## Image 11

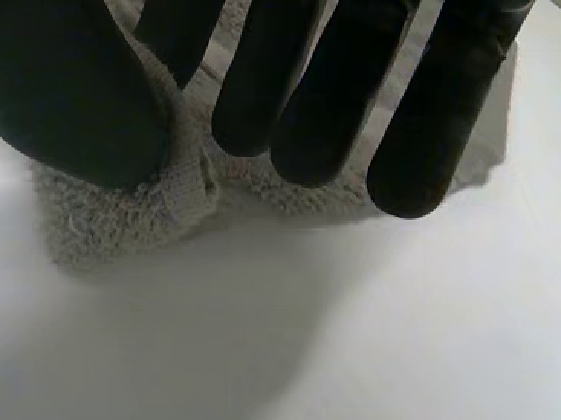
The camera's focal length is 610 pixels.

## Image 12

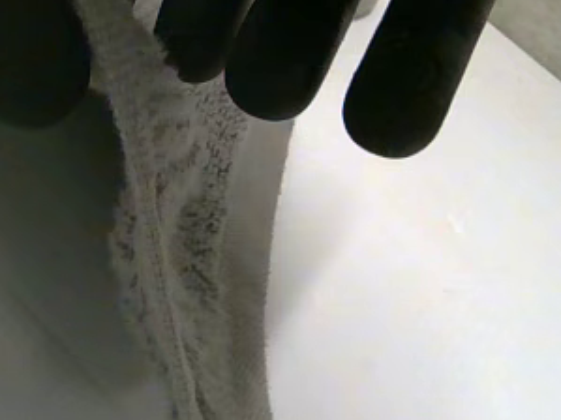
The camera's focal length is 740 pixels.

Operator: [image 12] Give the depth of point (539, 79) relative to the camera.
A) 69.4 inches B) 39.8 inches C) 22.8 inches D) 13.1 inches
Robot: C) 22.8 inches
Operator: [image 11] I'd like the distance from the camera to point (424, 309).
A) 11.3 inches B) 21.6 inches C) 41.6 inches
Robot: A) 11.3 inches
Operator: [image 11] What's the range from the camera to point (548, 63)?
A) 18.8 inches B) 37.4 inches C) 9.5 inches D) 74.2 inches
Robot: A) 18.8 inches
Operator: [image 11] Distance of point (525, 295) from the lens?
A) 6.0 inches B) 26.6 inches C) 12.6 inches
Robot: C) 12.6 inches
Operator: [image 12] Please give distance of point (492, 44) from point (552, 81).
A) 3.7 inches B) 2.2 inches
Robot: B) 2.2 inches
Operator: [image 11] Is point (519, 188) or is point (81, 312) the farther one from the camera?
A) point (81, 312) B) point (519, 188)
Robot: B) point (519, 188)
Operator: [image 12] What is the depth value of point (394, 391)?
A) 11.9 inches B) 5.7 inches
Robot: A) 11.9 inches
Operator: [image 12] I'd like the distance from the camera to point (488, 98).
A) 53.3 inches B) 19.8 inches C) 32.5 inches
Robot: B) 19.8 inches
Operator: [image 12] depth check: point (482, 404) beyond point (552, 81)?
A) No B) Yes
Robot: A) No
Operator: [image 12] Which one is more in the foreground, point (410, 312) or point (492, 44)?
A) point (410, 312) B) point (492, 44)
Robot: A) point (410, 312)
